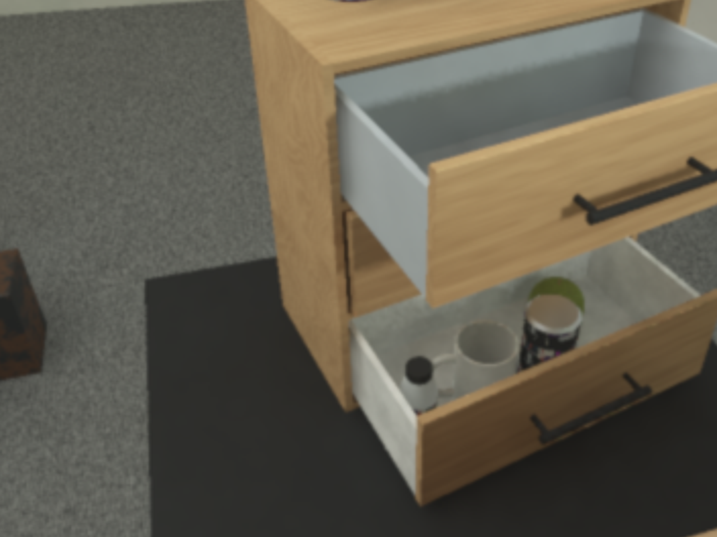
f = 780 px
The depth of the mug located at (x=481, y=348) is 37.2 inches.
The picture puts the spot at pixel (x=565, y=389) at a depth of 33.3 inches.
Looking at the spot at pixel (x=679, y=188) and the can located at (x=548, y=330), what sits nearer the lens is the spot at pixel (x=679, y=188).
The spot at pixel (x=689, y=234) appears at a camera distance of 95.8 inches.
The range from the camera to the spot at pixel (x=424, y=271) is 25.3 inches.
The spot at pixel (x=292, y=143) is at a depth of 32.7 inches.
